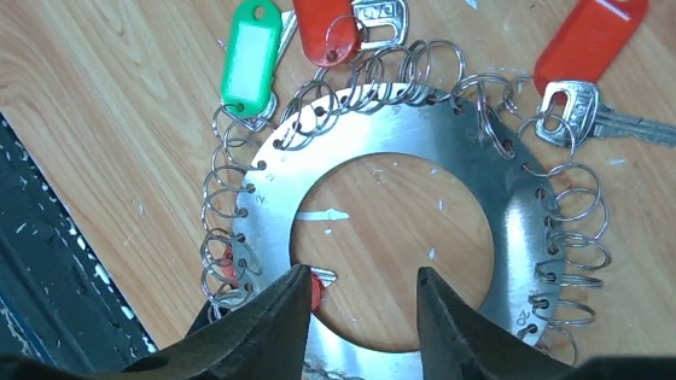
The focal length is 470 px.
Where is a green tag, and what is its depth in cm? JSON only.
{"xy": [256, 27], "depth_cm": 19.2}
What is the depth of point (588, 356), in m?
0.19
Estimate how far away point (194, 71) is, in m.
0.20
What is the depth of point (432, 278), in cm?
13.2
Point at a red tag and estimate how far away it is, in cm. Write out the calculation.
Pixel: (610, 11)
Opposite edges: (567, 18), (616, 55)
Span in the image = √((616 - 567)² + (55 - 18)²) = 61 px
Physical span ≈ 2.2 cm
Depth = focal length · physical span / span in the image = 470 · 2.2 / 61 = 17.0 cm
